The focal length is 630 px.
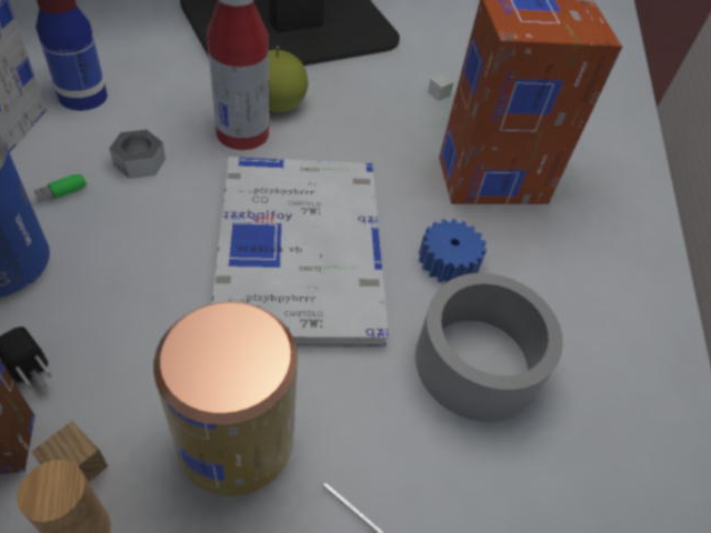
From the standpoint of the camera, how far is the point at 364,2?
770mm

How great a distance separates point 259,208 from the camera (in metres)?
0.534

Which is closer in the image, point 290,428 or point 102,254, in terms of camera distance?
point 290,428

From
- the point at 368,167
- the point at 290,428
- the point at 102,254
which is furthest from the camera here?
the point at 368,167

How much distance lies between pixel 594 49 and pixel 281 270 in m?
0.287

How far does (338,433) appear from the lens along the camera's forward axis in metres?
0.429

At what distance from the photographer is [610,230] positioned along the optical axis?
578mm

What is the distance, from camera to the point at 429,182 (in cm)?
59.4

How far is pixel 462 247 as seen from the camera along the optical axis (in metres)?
0.515

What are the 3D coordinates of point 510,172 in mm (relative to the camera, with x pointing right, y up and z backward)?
(136, 82, -553)

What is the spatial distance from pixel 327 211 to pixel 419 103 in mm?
203

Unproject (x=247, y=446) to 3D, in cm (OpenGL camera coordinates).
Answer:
(-5.8, -9.6, -34.1)

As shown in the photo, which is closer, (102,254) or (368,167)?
(102,254)

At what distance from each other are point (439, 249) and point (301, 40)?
0.331 m

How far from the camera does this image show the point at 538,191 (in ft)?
1.887

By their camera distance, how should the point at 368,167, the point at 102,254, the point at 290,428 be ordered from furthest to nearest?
the point at 368,167 → the point at 102,254 → the point at 290,428

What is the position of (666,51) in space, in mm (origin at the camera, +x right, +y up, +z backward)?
(1191, 825, -2393)

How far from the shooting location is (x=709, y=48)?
88.8cm

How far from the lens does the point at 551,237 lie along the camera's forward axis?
0.565 m

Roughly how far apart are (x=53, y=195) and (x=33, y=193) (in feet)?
0.065

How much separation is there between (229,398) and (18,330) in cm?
19.3

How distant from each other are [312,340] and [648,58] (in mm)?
2350
